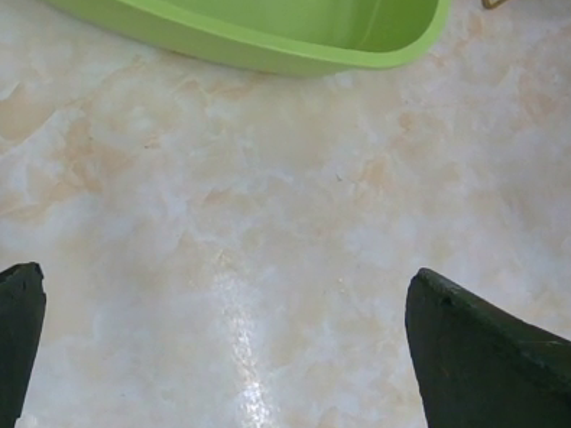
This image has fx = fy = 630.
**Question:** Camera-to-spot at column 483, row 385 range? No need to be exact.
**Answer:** 11 centimeters from the camera.

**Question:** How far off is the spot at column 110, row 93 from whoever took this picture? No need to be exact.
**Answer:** Roughly 35 centimeters from the viewpoint.

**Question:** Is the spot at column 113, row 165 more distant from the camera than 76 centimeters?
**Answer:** nope

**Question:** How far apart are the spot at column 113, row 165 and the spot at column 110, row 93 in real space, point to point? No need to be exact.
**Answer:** Around 4 centimeters, point to point.

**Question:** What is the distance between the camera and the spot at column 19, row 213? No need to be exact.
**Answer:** It's about 32 centimeters away.

